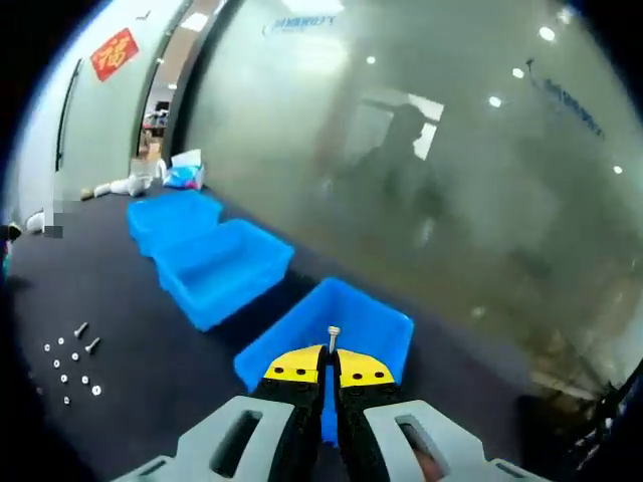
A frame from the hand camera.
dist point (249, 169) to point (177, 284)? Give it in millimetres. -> around 393 millimetres
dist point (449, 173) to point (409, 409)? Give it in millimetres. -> around 339 millimetres
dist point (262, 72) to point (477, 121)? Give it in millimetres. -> around 497 millimetres
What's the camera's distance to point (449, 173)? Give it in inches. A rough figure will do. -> around 11 inches
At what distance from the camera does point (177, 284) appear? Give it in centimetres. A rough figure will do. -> around 17 centimetres
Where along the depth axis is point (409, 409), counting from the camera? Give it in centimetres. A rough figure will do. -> around 5 centimetres
